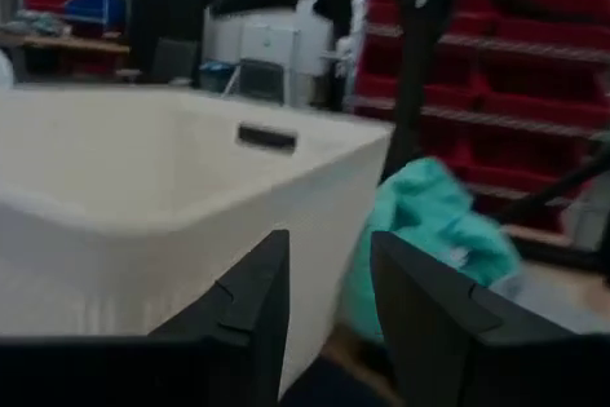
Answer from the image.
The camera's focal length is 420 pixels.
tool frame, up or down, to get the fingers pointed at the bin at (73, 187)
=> The gripper should go down.
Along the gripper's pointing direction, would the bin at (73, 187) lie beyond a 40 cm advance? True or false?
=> False.
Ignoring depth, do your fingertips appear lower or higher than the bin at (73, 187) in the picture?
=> In the picture, the fingertips appear lower than the bin at (73, 187).
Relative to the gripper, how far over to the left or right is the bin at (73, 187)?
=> Maybe 24 cm to the left.
